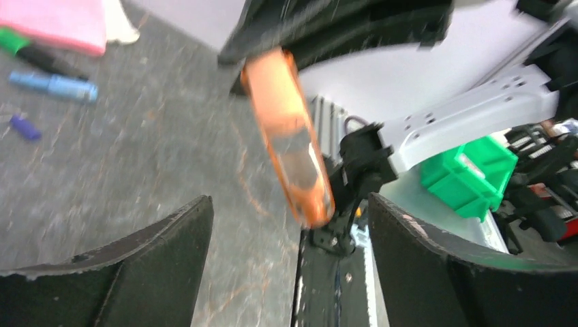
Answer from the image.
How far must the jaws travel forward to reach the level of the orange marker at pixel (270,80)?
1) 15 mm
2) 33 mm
2
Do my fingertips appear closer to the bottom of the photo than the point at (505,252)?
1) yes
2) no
2
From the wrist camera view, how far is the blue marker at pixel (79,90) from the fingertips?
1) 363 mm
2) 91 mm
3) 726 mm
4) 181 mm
1
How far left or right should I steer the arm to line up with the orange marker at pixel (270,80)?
left: 8 mm
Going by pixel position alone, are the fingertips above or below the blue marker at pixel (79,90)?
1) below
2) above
1
